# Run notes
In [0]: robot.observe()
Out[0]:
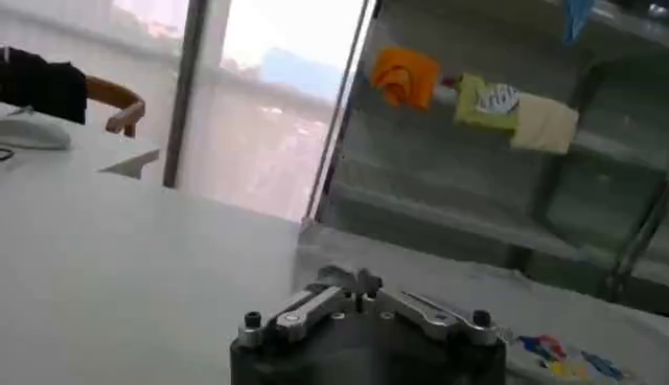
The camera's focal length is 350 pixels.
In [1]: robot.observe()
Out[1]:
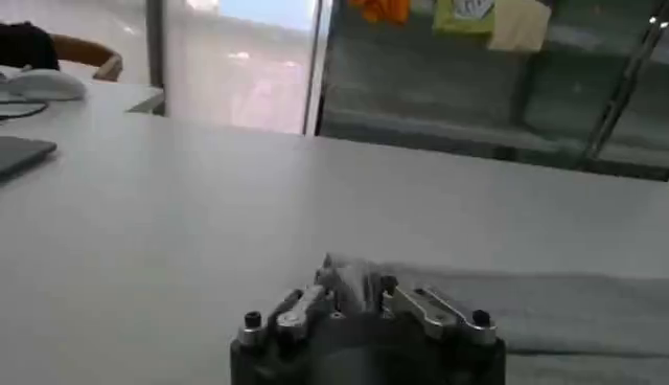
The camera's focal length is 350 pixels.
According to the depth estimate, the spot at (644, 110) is 166.2 cm from the camera.
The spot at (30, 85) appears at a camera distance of 54.3 cm.
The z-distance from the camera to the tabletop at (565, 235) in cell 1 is 40.7 cm.
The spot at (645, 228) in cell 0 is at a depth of 102.4 cm.
